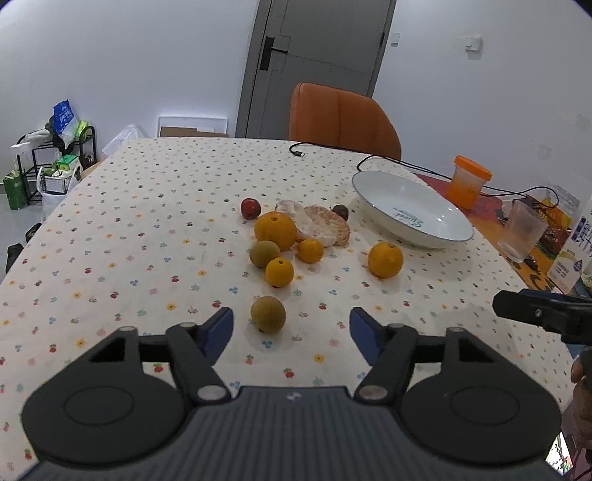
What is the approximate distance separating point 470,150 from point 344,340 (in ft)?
3.82

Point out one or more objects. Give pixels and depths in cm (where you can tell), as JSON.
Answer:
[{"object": "empty white plate", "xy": [459, 220], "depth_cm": 38.9}, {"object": "black cable", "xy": [384, 157]}, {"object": "milk carton", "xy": [577, 248]}, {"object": "orange chair", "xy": [342, 117], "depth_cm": 80.3}, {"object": "brown-green round fruit", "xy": [267, 315], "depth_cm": 19.1}]

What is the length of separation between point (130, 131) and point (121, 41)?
0.63 m

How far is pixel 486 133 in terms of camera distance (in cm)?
85.8

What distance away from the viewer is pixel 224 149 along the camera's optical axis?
507 mm

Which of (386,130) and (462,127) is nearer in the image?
(386,130)

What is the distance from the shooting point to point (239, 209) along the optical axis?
1.097 feet

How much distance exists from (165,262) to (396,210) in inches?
13.69

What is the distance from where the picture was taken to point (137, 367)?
0.06m

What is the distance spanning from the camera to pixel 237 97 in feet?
5.02

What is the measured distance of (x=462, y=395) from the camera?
0.05 m

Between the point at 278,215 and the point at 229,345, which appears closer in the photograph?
the point at 229,345

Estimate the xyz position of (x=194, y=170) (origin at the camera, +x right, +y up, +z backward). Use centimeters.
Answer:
(-15.7, 12.3, -40.7)

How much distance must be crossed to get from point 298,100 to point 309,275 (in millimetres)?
578

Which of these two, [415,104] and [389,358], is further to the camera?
[415,104]

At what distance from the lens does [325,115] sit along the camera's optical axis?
74.6 centimetres

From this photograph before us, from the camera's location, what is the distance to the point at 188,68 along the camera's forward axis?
4.344ft

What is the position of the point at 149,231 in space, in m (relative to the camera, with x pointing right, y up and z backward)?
(-0.153, 0.017, -0.265)
